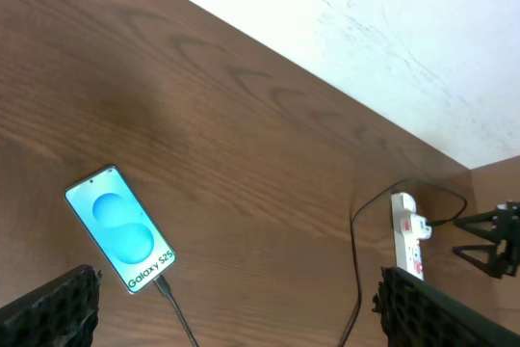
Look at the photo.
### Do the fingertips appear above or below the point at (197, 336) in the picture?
Above

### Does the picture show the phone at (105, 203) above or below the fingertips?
Above

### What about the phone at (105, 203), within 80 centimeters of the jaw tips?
Yes

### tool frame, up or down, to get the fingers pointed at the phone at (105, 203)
Down

